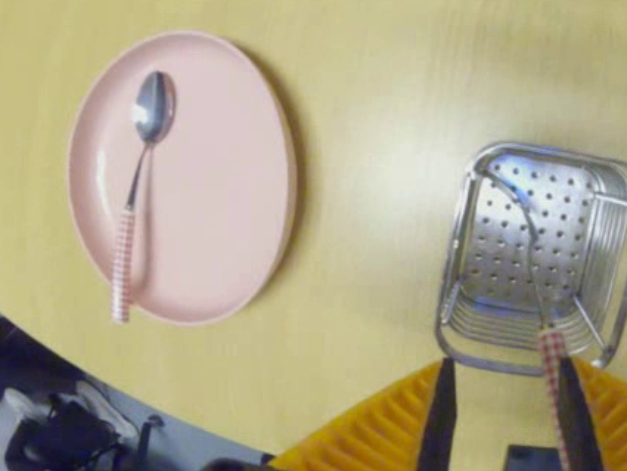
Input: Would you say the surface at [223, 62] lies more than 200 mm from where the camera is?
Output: yes
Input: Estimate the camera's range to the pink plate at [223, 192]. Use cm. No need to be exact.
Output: Around 32 cm.
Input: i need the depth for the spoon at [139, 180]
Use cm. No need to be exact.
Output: The depth is 35 cm.
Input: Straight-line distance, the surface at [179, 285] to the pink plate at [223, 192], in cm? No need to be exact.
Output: Best guess: 9 cm.
